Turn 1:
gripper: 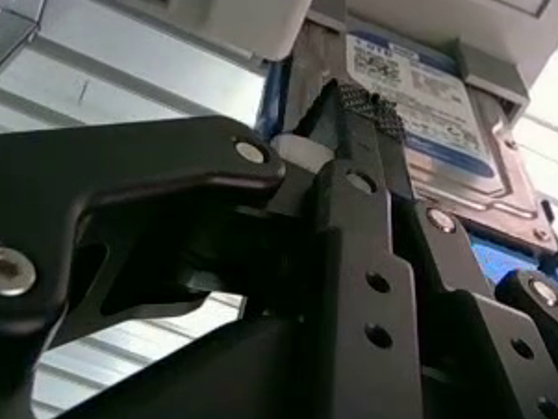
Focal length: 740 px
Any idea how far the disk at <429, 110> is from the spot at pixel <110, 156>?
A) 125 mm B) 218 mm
B
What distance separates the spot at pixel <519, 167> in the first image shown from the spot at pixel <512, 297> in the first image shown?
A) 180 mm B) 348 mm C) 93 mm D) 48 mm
A
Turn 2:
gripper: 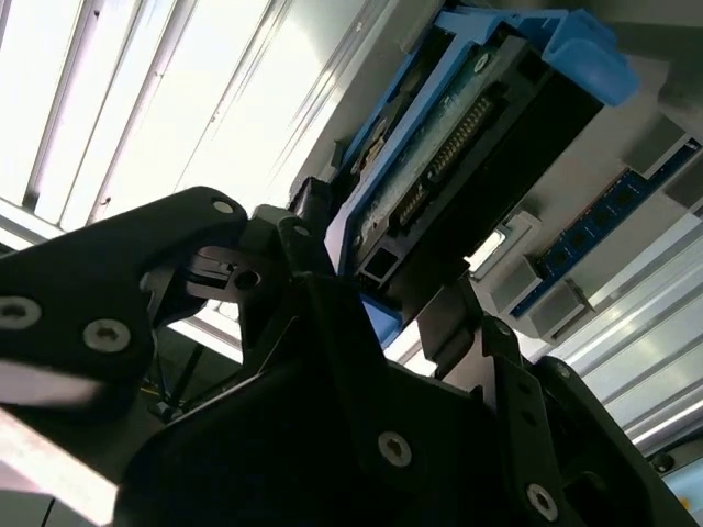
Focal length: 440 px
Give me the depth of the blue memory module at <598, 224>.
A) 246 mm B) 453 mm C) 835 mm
A
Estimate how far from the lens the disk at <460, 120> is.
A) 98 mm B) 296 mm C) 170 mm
A
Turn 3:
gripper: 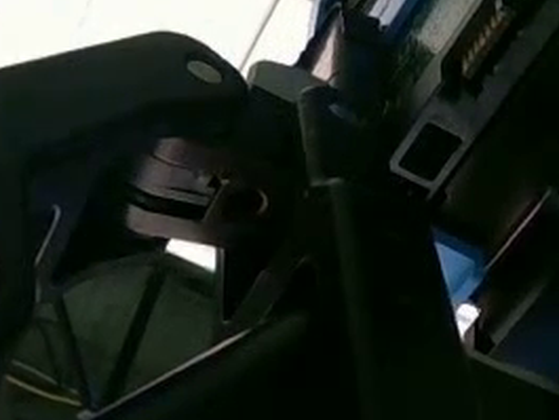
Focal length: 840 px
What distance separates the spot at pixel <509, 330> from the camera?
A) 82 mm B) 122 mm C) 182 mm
B
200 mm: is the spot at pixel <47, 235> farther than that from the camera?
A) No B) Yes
A
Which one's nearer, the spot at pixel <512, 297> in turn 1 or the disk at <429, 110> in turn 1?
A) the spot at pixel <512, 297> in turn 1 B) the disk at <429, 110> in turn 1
A
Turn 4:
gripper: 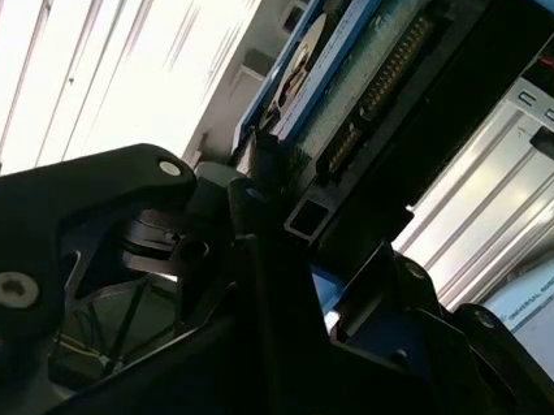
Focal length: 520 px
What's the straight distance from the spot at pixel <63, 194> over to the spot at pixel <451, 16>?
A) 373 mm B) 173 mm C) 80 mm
C
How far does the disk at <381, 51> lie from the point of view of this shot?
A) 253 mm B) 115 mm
B
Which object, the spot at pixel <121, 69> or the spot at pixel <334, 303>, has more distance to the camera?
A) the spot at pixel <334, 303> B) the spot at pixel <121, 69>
B
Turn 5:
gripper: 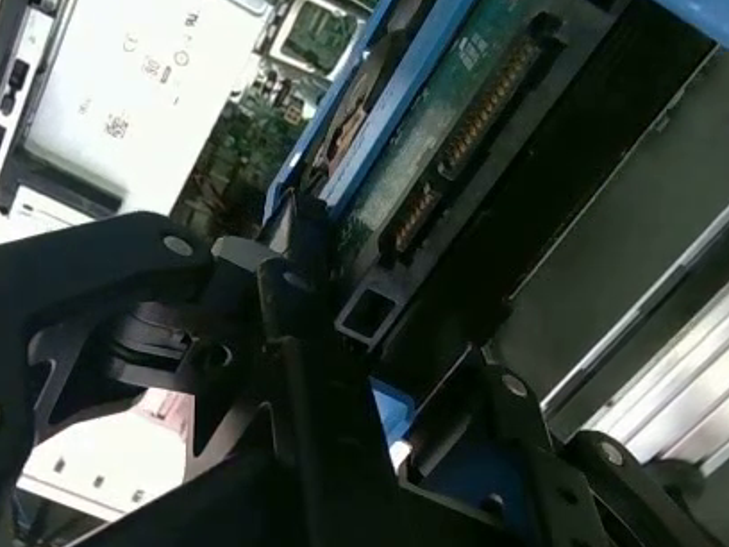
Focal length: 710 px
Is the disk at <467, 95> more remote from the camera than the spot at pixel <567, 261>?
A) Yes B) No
B
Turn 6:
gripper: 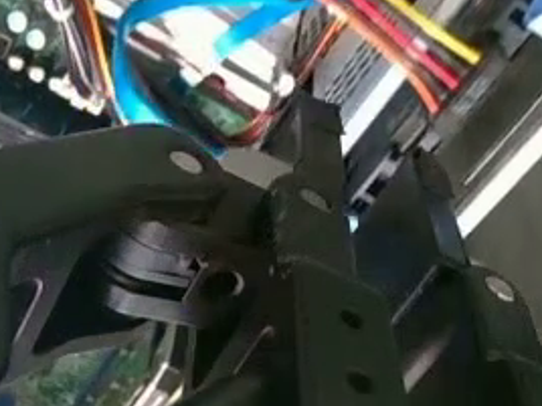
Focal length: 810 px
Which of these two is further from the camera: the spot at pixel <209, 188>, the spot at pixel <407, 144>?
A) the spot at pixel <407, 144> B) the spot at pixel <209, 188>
A
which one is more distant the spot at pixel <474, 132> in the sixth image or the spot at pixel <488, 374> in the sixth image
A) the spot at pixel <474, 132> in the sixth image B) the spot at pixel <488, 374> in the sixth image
A
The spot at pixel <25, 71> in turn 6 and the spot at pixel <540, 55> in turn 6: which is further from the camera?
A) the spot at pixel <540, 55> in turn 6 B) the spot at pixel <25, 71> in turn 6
B
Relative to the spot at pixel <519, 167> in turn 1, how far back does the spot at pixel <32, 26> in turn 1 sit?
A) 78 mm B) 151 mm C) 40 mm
A
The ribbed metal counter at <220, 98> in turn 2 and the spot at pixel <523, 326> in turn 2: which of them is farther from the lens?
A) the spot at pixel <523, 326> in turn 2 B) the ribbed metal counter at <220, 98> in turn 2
A
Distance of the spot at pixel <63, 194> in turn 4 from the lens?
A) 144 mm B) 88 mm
B
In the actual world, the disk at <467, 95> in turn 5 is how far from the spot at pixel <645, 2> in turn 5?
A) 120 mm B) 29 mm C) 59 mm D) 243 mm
B
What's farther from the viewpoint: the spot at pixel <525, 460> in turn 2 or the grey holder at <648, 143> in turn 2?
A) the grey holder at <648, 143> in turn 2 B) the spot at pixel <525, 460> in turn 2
A
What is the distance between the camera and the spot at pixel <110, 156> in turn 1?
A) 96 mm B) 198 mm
A
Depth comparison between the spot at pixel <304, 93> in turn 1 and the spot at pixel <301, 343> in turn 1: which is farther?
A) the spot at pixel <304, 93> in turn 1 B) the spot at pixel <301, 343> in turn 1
A
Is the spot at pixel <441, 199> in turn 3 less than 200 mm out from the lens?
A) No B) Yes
B
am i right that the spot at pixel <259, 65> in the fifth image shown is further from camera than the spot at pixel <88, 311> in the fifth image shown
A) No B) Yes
B
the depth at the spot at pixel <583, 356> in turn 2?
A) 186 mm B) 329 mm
B
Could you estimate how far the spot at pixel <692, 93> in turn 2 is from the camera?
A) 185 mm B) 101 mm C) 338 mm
B
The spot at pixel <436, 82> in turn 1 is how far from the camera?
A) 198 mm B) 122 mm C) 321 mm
C
